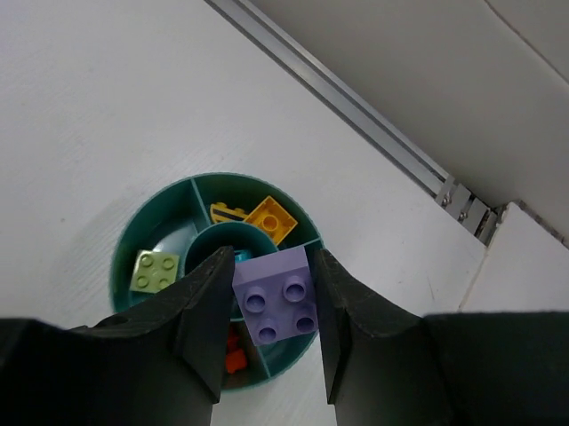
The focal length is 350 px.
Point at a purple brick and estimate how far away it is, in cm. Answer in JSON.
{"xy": [277, 306], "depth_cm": 14.7}
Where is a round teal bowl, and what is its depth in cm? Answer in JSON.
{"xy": [132, 239], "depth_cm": 24.7}
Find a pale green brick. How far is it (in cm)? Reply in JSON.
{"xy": [156, 272], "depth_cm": 26.5}
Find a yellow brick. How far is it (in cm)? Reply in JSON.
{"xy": [271, 219], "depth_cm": 27.1}
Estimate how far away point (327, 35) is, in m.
0.44
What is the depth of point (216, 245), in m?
0.25
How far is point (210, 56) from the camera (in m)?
0.39
